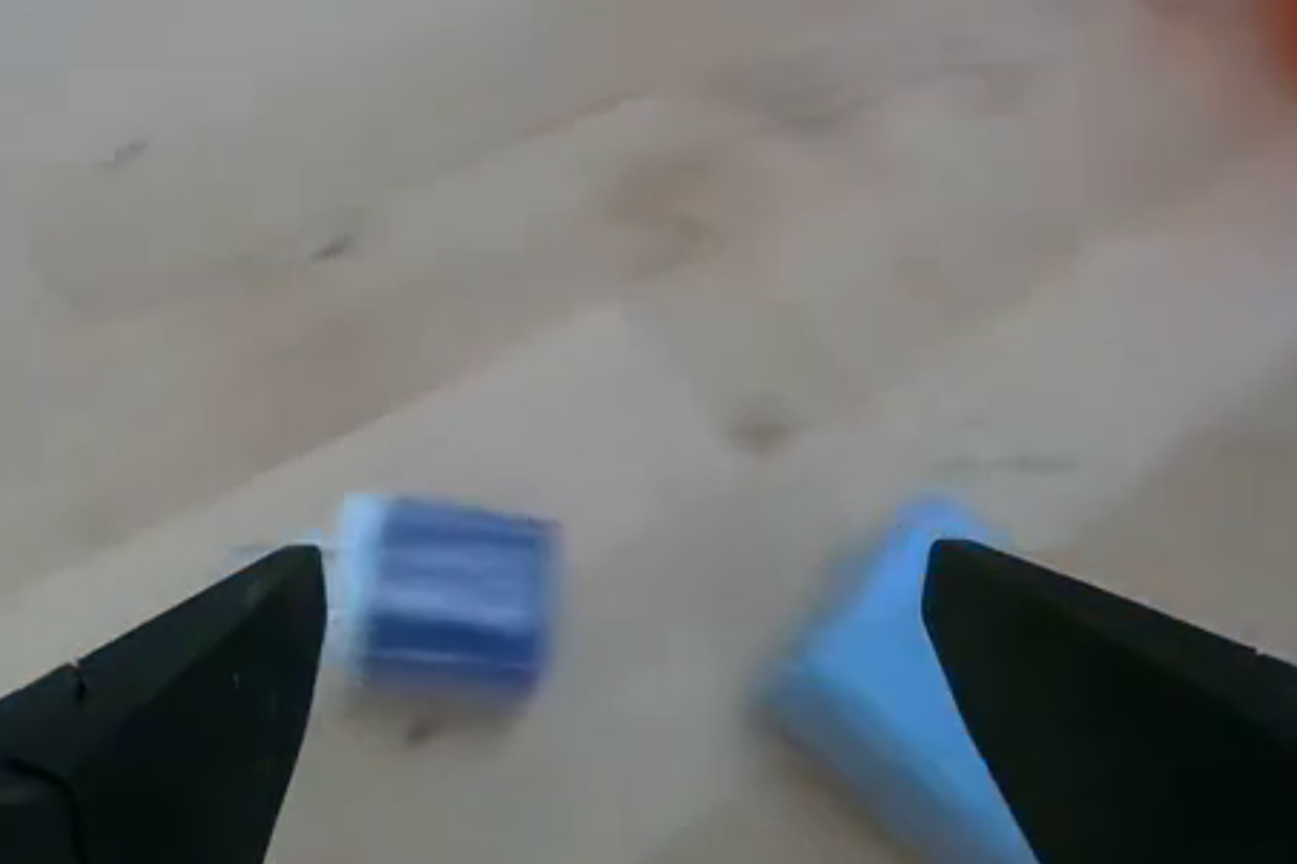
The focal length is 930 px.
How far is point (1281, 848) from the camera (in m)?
0.06
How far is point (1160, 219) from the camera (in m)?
0.24
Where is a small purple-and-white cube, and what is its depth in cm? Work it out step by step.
Location: (446, 598)
Edges: (436, 686), (451, 503)
Size in the image = √((451 − 436)² + (686 − 503)²) = 184 px
Real size ≈ 2.8 cm
Depth = focal length × real size / size in the image = 930 × 2.8 / 184 = 14.2 cm
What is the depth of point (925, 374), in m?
0.21
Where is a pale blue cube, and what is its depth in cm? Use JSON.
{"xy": [893, 675], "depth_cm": 14.7}
